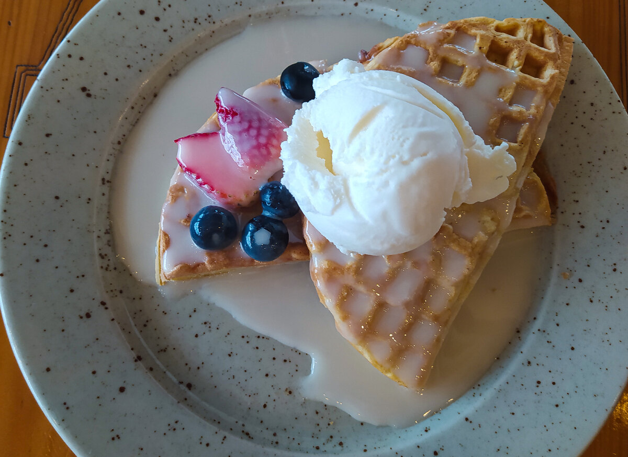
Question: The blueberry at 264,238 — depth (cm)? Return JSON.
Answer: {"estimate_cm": 16.7}

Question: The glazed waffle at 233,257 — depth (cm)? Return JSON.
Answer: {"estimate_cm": 17.9}

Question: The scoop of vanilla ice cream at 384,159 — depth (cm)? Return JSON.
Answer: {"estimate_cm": 13.7}

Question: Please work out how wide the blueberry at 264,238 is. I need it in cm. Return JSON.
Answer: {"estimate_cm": 1.7}

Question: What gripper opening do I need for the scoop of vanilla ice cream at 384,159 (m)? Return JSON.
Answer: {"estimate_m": 0.068}

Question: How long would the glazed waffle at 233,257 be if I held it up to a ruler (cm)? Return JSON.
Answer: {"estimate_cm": 14.8}

